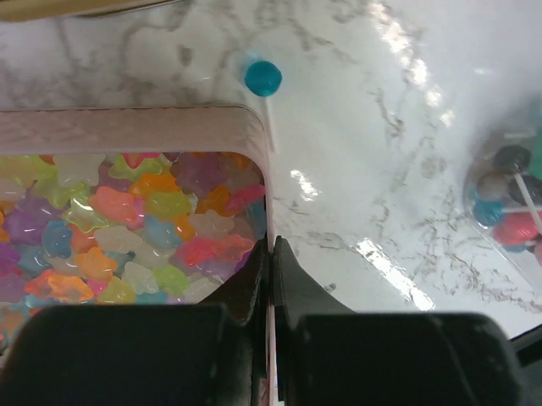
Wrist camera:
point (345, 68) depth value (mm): 139
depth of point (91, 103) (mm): 140
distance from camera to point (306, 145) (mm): 156
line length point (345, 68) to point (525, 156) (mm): 89
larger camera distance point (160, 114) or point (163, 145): point (160, 114)
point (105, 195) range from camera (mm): 152
